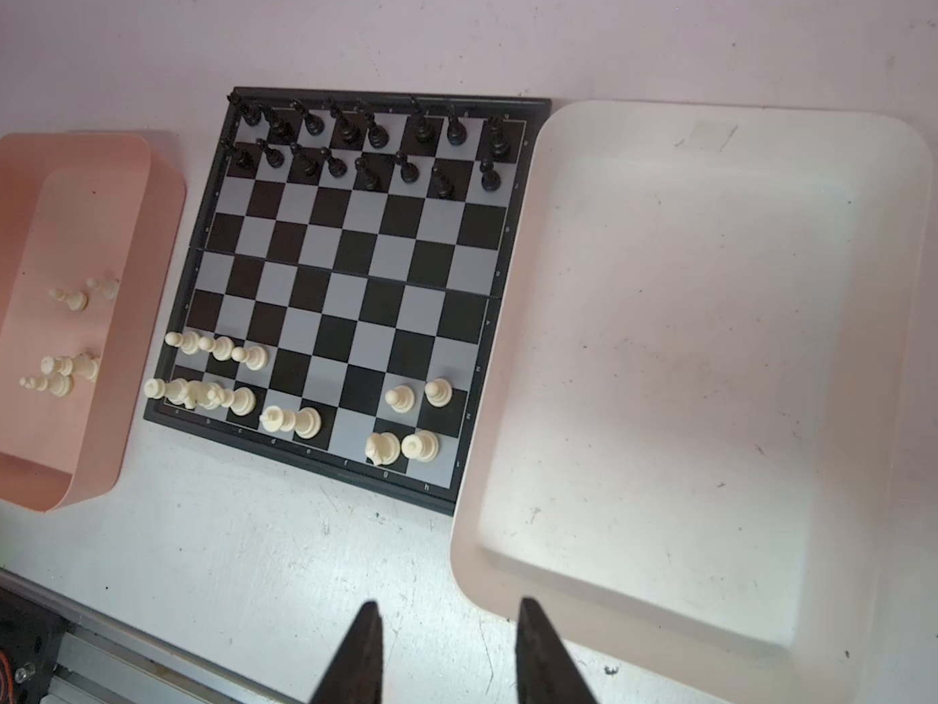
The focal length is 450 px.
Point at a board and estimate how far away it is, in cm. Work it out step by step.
Position in the image: (343, 276)
Edges: (297, 466), (390, 94)
Span in the image = √((390 - 297)² + (466 - 94)²) = 383 px
Real span ≈ 24.6 cm
Distance from the camera = focal length × real span / span in the image = 450 × 24.6 / 383 = 28.9 cm
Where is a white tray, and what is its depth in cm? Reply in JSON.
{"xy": [676, 481], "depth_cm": 25.4}
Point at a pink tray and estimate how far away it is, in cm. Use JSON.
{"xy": [77, 203], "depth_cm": 41.0}
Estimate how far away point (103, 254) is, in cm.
39.2
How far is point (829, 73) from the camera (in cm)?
26.8
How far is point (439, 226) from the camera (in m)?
0.29
